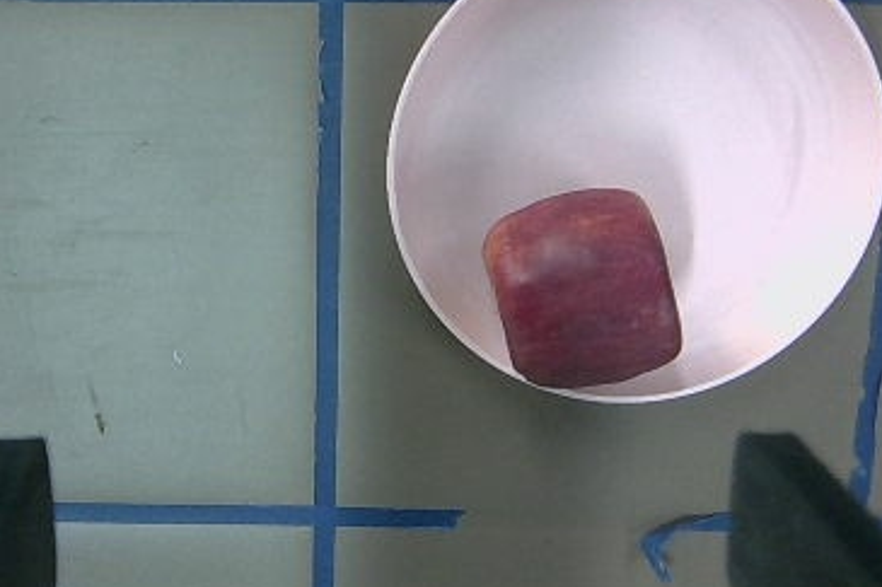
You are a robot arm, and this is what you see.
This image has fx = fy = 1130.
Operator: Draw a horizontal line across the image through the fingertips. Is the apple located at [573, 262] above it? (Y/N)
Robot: Y
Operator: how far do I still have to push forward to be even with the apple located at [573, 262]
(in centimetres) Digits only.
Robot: 24.8
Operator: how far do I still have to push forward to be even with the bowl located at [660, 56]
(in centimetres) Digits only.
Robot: 31.5
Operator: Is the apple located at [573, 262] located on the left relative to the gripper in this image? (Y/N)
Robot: N
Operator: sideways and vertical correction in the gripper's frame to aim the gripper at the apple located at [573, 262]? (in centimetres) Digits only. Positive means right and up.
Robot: 7.9, -3.8
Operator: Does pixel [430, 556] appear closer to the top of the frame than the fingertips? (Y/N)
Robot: N
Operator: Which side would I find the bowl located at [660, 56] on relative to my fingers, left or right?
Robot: right
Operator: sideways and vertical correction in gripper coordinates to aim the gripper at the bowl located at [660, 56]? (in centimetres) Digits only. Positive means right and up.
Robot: 12.5, 3.0
